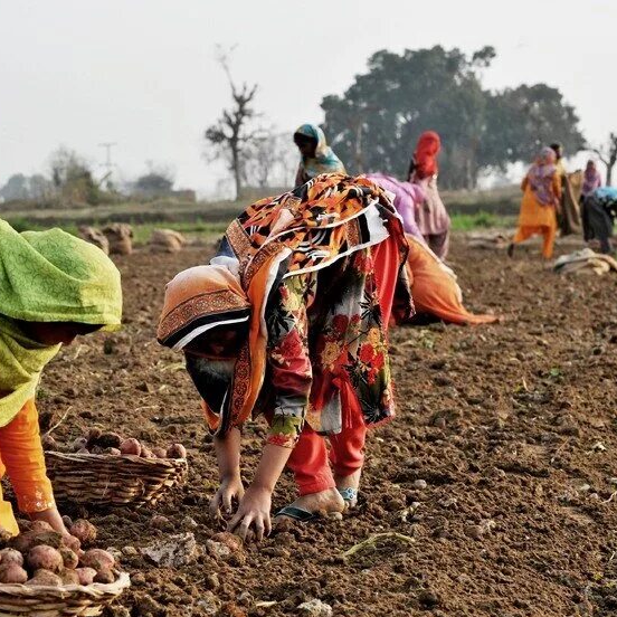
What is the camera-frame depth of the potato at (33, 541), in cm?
334.6
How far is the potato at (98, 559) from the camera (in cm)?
330.7
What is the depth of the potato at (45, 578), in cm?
310.9
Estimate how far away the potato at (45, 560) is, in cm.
318.4
